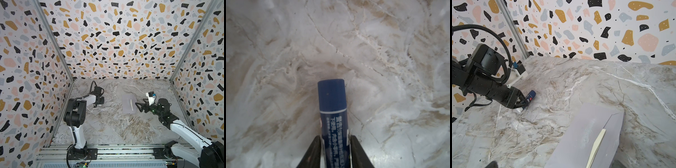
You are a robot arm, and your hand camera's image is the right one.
In this wrist-cam shot, is the letter @ column 594, row 152 on the left or the right side of the fingers? Return JSON.
Answer:
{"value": "right"}
Whether the envelope @ column 571, row 150 is to the gripper's right. Return JSON.
Answer:
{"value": true}
Looking down the gripper's axis, how far ahead of the tips is the envelope @ column 571, row 150? [cm] Roughly is fine. Return JSON.
Answer:
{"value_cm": 16}
Along the line the hand is pointing, how far ahead of the fingertips does the letter @ column 594, row 152 lie? [cm] Roughly is fine. Return JSON.
Answer:
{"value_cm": 14}
